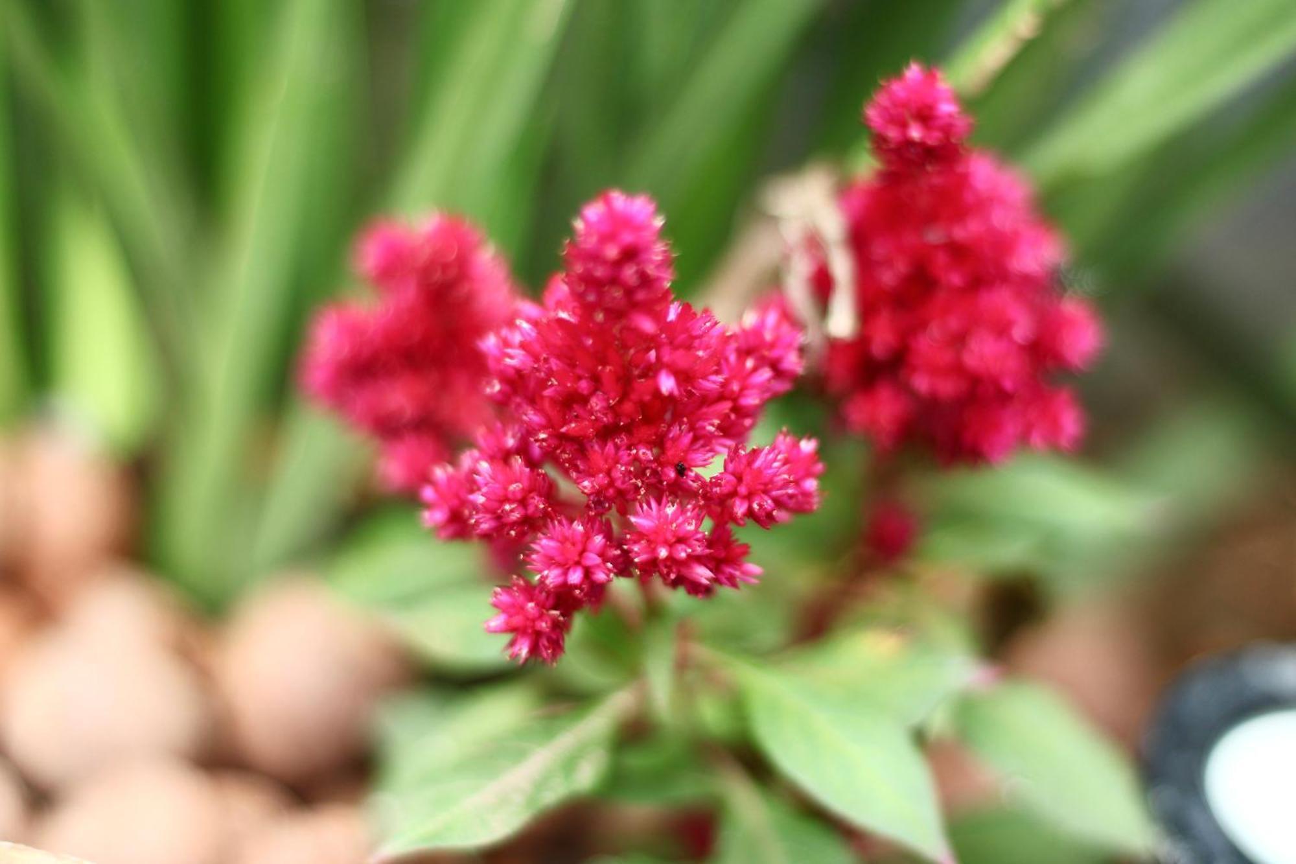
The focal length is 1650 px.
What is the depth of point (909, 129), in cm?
27.0
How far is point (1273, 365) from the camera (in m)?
0.50
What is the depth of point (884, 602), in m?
0.35
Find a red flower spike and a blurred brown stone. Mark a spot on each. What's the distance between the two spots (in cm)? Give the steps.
Red flower spike: at (623, 432), depth ≈ 25.3 cm
Blurred brown stone: at (303, 680), depth ≈ 36.6 cm
Gap across the image ≈ 9.1 cm
Depth gap = 36.6 − 25.3 = 11.3 cm
Total distance = √(gap across the image² + depth gap²) = √(9.1² + 11.3²) = 14.5 cm
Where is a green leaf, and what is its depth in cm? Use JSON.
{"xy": [503, 781], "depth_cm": 27.4}
